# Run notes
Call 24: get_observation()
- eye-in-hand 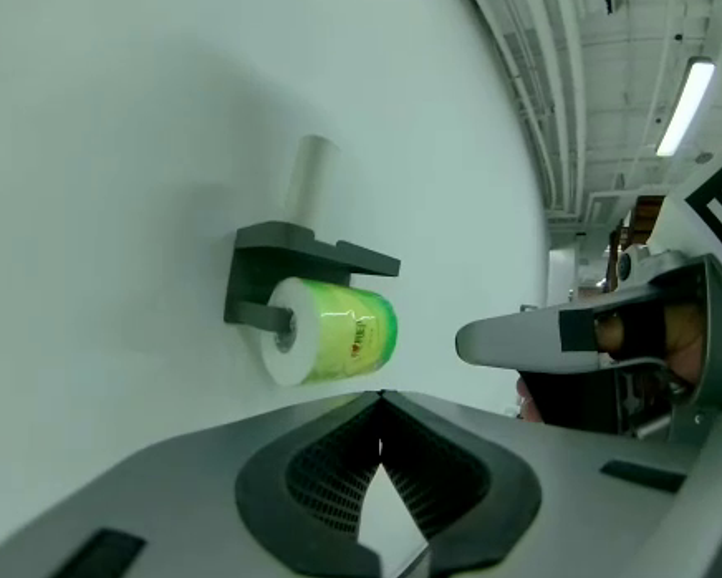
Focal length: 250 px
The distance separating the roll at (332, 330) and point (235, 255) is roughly 14 centimetres.
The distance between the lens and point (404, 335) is 49 centimetres.
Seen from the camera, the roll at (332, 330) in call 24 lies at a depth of 20 centimetres.
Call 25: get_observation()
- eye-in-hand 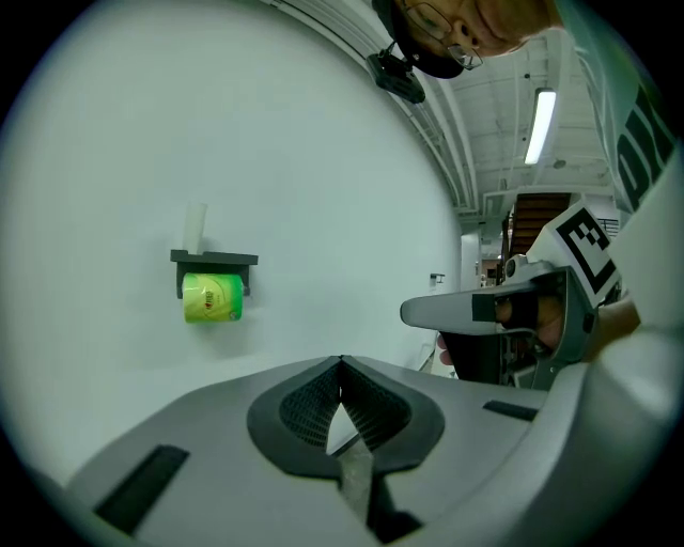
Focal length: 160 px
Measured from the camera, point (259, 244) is 39 centimetres away.
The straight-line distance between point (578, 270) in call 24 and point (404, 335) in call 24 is 426 centimetres.
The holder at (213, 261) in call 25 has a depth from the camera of 25 centimetres.
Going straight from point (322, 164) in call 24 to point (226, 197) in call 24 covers 11 centimetres.
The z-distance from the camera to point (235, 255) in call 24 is 25 centimetres.
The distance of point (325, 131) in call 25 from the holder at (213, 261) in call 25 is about 62 centimetres.
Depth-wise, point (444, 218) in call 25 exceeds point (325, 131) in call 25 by 133 centimetres.
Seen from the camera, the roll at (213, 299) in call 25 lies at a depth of 23 centimetres.
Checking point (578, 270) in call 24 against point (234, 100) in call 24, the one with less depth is point (234, 100) in call 24.
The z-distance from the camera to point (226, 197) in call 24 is 24 centimetres.
